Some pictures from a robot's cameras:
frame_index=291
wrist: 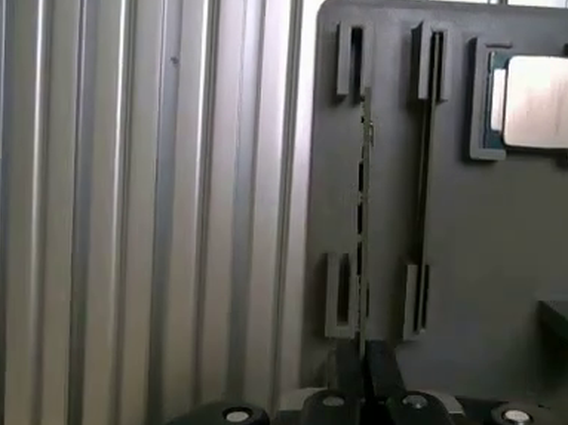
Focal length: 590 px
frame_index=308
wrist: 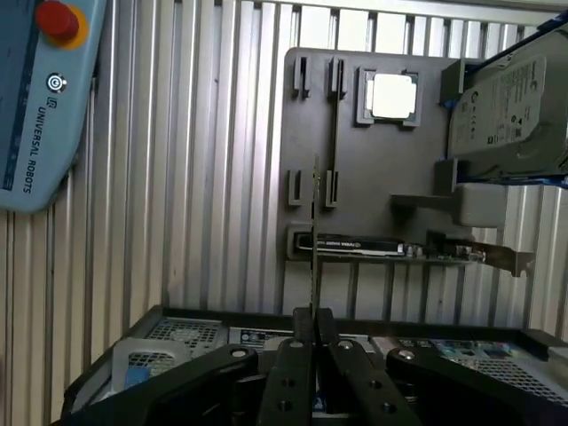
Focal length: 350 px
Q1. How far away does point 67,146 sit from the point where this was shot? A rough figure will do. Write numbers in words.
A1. Three hundred fourteen millimetres

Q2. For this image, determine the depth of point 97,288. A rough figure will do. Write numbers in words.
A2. Three hundred fifty-eight millimetres

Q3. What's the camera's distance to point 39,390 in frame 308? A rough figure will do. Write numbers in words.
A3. Three hundred sixty-two millimetres

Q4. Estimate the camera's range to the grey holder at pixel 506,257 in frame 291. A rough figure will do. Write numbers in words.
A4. Two hundred eighty-three millimetres

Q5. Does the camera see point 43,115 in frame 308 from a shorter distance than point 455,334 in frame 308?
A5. Yep

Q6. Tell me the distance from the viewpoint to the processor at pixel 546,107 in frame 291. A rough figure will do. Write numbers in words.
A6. Two hundred sixty-two millimetres

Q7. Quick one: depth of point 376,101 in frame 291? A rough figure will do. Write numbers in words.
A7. Two hundred seventy-seven millimetres

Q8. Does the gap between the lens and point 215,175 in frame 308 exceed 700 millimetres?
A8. Nope

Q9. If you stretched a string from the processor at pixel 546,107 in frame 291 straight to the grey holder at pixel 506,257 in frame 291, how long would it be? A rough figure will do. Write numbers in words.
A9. Seventy-four millimetres

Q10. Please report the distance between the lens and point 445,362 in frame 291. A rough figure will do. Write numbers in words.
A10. Two hundred eighty-eight millimetres

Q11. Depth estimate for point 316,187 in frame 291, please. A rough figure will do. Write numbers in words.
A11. Two hundred eighty-five millimetres

